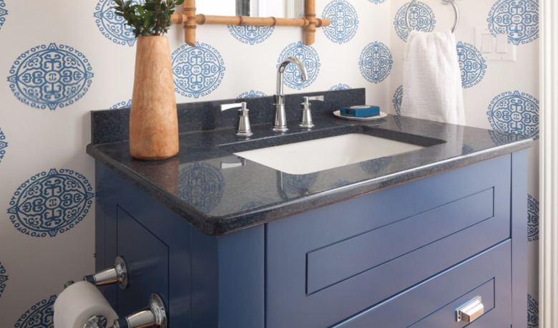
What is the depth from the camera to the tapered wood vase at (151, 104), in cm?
109.2
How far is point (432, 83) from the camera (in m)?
1.687
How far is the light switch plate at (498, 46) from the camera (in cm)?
165.0
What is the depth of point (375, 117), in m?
1.661
